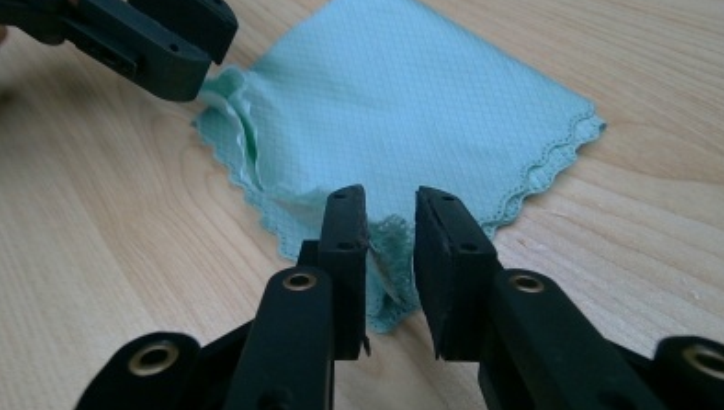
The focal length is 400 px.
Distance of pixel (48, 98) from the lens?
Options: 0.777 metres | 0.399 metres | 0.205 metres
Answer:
0.205 metres
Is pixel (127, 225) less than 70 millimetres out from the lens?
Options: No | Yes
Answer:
No
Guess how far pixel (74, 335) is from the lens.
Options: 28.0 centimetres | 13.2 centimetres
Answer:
13.2 centimetres
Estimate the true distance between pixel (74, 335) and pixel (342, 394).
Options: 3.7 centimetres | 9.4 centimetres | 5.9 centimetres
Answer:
9.4 centimetres
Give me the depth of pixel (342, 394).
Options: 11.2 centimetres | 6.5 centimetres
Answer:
11.2 centimetres
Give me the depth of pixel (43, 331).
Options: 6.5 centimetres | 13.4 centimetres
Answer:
13.4 centimetres
